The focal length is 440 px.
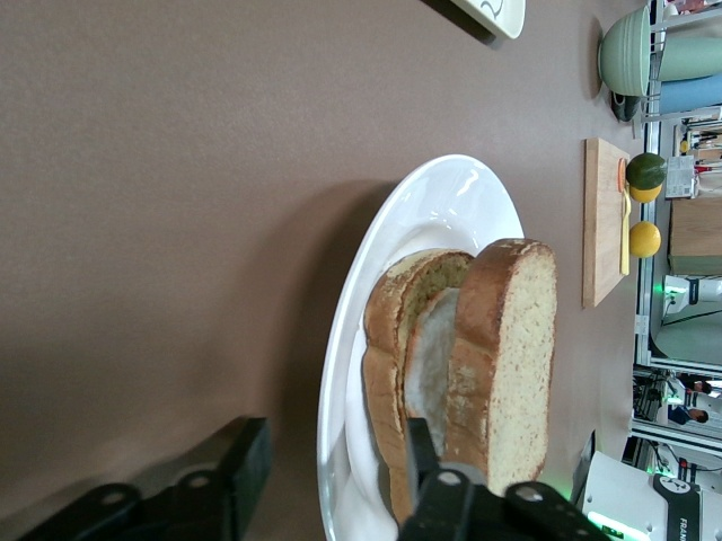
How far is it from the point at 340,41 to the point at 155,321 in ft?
0.463

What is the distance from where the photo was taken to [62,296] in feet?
0.364

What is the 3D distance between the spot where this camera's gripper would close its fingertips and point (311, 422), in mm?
27

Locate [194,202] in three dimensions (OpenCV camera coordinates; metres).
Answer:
(-0.054, -0.023, 0.139)

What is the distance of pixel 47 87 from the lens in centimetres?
10.7

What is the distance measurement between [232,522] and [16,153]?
4.27 inches

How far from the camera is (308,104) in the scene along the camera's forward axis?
17.7 centimetres

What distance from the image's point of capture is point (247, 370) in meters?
0.159

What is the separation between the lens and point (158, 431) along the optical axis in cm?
13.3

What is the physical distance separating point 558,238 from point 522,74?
0.200 m

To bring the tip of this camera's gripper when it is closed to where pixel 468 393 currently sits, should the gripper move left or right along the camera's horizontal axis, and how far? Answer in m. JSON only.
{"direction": "right", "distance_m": 0.051}

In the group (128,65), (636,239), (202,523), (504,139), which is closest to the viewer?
(202,523)

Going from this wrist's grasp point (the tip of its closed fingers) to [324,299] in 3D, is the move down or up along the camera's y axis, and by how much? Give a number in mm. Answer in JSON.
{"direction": "up", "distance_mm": 52}

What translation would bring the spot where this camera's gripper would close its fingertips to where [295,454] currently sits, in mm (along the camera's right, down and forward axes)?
(-19, 12, 16)

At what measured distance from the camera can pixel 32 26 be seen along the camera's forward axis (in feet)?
0.340

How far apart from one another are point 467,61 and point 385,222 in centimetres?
18.7

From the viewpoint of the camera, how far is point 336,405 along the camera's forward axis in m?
0.153

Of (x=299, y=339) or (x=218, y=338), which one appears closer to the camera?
(x=218, y=338)

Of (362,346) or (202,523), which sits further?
(362,346)

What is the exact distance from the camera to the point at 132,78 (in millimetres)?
122

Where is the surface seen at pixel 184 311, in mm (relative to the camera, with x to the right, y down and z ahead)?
(-57, 11, 138)

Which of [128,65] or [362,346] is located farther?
[362,346]

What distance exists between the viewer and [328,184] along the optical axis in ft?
0.620

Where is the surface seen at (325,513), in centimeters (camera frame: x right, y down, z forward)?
(-1.3, 8.0, 14.5)

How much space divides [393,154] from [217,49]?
10.6 cm

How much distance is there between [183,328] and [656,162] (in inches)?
34.50

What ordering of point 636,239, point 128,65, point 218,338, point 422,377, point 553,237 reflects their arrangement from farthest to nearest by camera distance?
1. point 636,239
2. point 553,237
3. point 422,377
4. point 218,338
5. point 128,65
